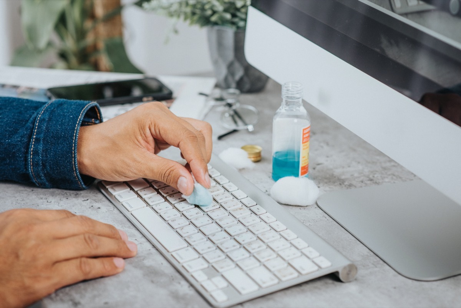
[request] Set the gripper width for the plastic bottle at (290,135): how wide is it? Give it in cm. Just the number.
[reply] 4.0
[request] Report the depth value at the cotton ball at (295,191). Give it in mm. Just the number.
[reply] 701
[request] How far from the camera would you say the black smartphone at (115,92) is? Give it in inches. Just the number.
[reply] 37.8
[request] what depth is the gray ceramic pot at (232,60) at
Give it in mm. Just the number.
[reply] 998
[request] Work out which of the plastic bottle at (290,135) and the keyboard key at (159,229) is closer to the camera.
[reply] keyboard key
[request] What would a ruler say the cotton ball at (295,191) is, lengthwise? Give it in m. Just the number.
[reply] 0.047
